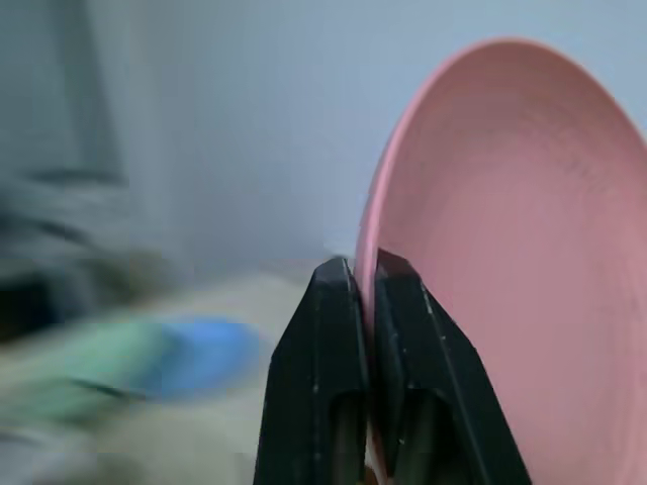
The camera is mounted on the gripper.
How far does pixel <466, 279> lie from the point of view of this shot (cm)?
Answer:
The depth is 13.2 cm.
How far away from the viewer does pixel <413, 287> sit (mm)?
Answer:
73 mm.
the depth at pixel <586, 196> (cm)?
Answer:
Around 17.5 cm.
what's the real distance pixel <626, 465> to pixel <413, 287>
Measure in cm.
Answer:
Approximately 14.5 cm.
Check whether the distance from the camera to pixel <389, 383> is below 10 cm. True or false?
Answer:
true
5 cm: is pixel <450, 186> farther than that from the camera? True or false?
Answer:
true
